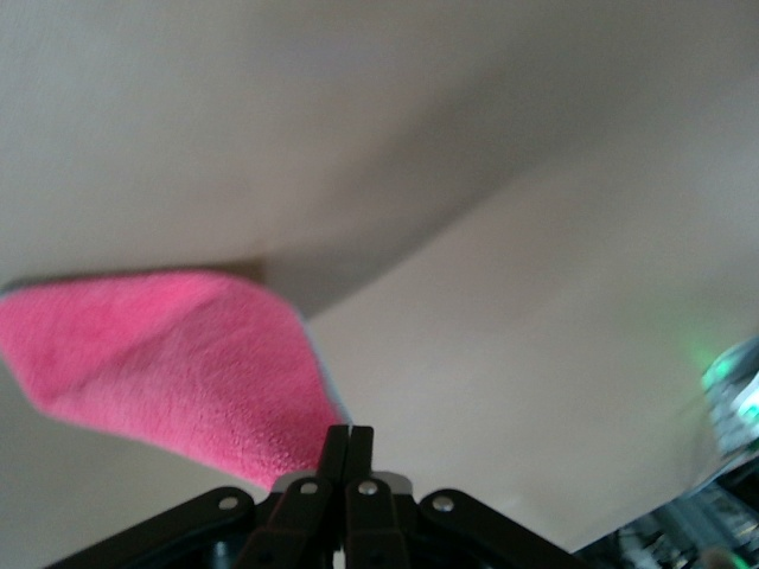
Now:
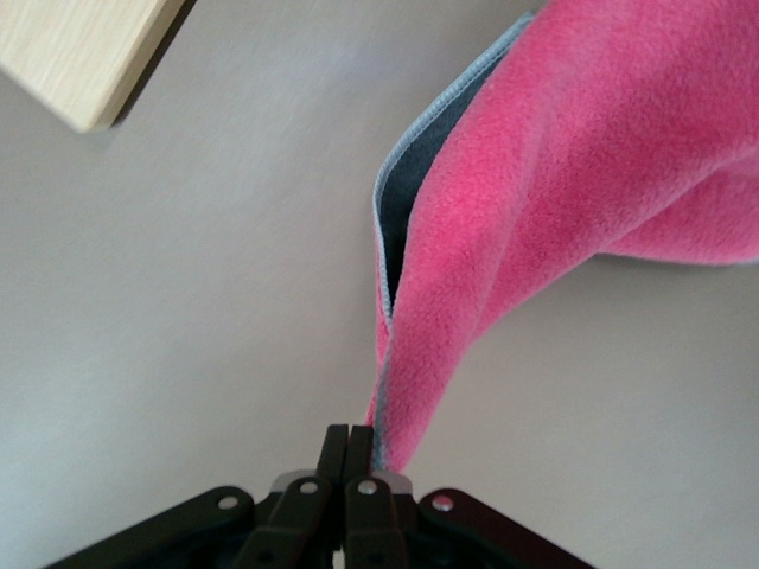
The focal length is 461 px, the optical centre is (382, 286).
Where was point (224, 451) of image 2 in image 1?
out of view
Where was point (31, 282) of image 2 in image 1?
out of view
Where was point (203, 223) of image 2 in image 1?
out of view
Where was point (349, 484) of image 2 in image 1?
on the gripper
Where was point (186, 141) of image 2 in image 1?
out of view
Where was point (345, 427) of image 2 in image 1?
on the gripper
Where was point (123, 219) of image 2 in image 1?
out of view
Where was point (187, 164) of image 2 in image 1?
out of view
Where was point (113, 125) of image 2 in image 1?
out of view
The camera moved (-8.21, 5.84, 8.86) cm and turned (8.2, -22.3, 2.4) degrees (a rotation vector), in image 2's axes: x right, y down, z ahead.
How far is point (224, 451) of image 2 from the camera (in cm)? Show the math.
Match in image 1: out of view, so can't triangulate
Depth by eye ~ 30.2 cm
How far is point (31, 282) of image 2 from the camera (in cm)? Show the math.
Match in image 1: out of view, so can't triangulate
Depth by eye ~ 26.4 cm
